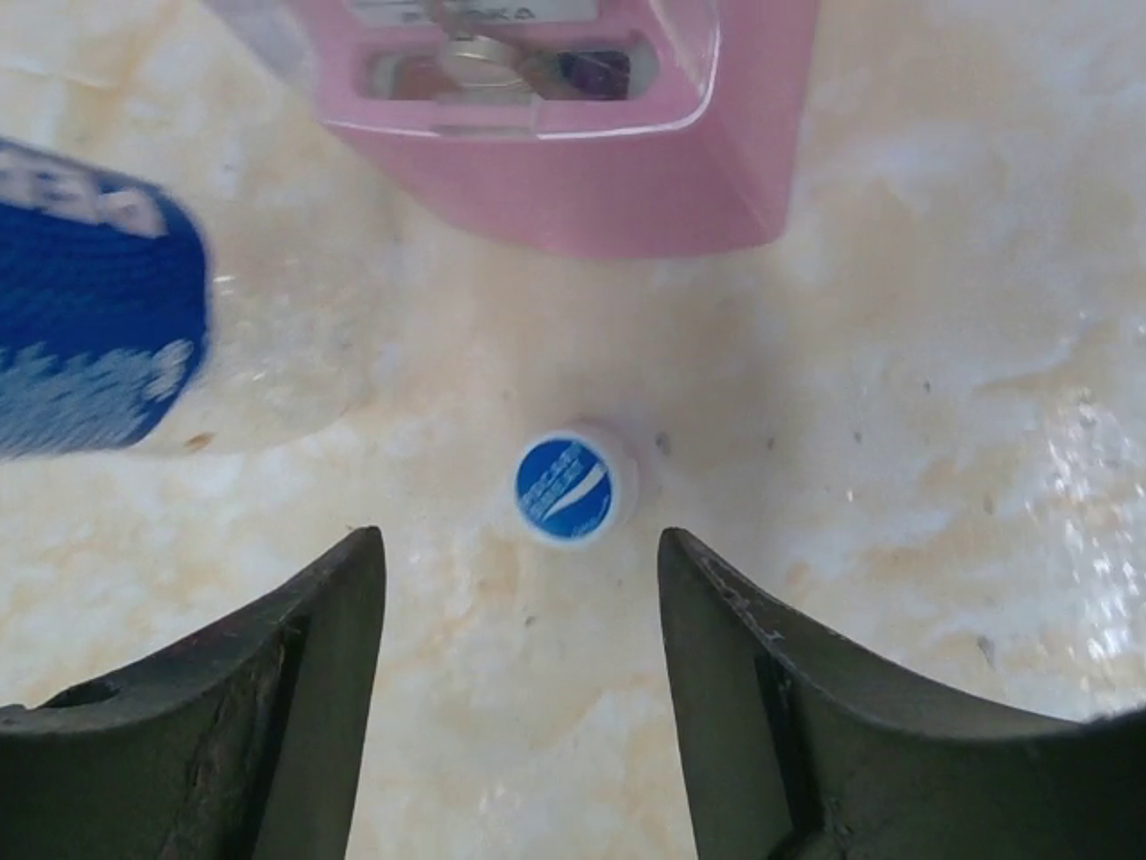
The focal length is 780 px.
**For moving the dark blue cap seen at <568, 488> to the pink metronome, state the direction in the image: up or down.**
up

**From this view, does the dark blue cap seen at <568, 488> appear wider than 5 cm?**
no

